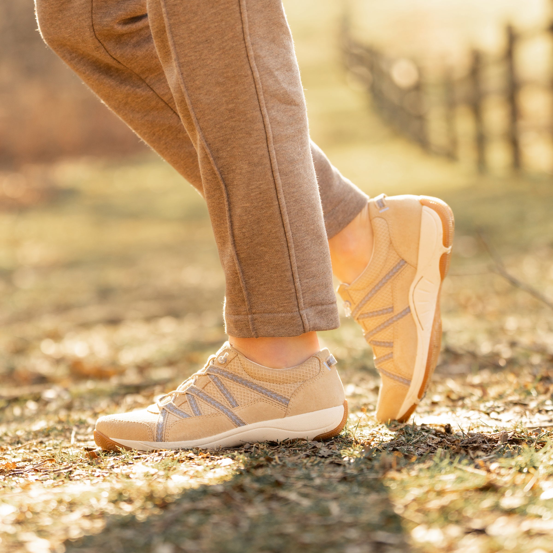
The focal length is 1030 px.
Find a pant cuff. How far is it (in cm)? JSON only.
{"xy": [283, 323], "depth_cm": 102.9}
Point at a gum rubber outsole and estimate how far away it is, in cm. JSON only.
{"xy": [118, 448], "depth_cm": 108.8}
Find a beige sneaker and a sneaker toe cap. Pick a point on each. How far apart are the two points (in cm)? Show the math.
Beige sneaker: pixel (235, 406), depth ~ 107.8 cm
Sneaker toe cap: pixel (128, 425), depth ~ 108.9 cm
Gap across the image ~ 11.6 cm
Depth gap = 108.9 - 107.8 = 1.1 cm
Total distance = sqrt(gap across the image**2 + depth gap**2) = sqrt(11.6**2 + 1.1**2) = 11.7 cm
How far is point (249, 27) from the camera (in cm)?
97.9
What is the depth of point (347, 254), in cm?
118.4
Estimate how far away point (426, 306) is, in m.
1.17
